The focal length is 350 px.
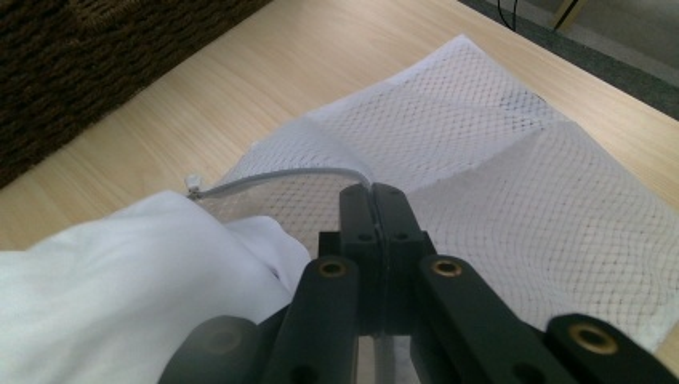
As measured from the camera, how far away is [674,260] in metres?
0.24

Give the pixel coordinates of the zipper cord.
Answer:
(281, 173)

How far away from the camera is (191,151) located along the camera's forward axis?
0.28 meters

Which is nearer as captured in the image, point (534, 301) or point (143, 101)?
point (534, 301)

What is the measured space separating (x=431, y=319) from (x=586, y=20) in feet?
5.54

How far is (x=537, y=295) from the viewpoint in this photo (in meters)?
0.23

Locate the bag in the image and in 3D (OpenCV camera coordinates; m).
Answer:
(513, 184), at (0.133, -0.005, 0.266)

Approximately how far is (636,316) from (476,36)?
10.68 inches

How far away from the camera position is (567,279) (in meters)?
0.24

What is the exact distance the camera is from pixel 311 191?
247mm

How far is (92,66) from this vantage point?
26.4cm

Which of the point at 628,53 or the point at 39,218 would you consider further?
the point at 628,53

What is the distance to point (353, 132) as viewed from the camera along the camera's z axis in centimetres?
29.0

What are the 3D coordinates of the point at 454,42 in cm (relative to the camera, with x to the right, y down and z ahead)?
(11.2, -14.5, 33.7)

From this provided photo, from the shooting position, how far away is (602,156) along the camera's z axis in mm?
279

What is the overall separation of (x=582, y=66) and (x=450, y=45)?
4.186ft

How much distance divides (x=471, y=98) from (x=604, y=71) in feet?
4.41

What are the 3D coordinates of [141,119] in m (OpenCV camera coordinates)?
(-0.170, -0.062, 0.298)

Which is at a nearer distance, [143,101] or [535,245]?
[535,245]
